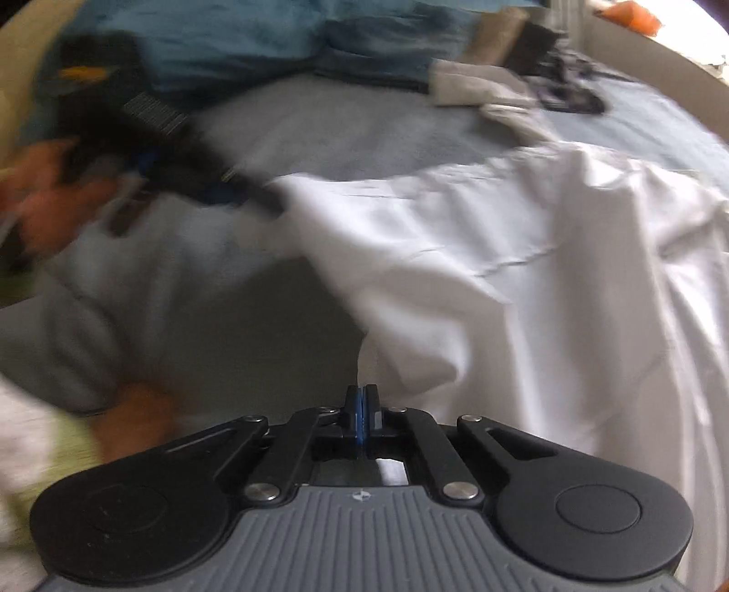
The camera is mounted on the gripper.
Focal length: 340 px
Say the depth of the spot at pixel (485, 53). 38.2 centimeters
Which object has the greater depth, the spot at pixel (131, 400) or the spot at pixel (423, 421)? the spot at pixel (131, 400)
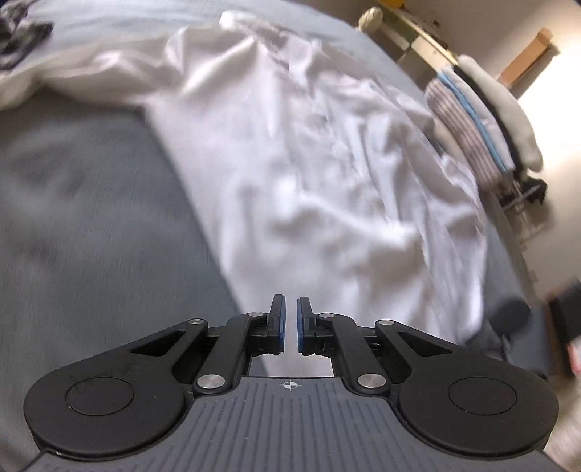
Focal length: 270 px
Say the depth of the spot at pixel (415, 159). 35.9 centimeters
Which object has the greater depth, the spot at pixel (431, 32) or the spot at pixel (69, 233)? the spot at pixel (431, 32)
